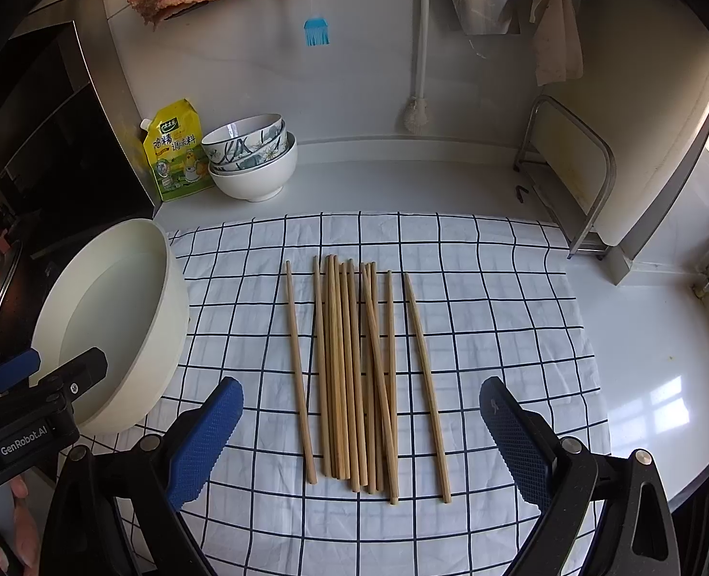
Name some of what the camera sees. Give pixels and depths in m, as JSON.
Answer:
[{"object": "chopsticks", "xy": [360, 377], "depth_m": 0.262}, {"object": "checked cloth", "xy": [504, 324], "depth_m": 0.284}]

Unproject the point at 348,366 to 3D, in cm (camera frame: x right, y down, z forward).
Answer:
(-0.6, 7.3, 26.8)

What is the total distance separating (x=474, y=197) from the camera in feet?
1.343

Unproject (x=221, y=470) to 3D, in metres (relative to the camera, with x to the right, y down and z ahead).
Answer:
(-0.125, 0.168, 0.216)

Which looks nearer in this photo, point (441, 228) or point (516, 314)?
point (516, 314)

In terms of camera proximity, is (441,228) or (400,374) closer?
(400,374)

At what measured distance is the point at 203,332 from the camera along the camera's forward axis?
30.2cm

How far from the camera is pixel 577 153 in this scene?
10.94 inches

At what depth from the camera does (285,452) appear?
0.747ft

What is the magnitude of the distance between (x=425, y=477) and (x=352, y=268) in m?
0.230

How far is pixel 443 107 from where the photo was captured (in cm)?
39.2

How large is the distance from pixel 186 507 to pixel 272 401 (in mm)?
149

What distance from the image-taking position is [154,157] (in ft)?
1.349

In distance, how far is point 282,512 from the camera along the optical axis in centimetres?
19.5

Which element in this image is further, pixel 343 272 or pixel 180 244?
pixel 180 244

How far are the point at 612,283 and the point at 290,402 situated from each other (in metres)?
0.448

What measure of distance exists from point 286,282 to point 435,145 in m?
0.335

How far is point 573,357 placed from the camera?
0.252m
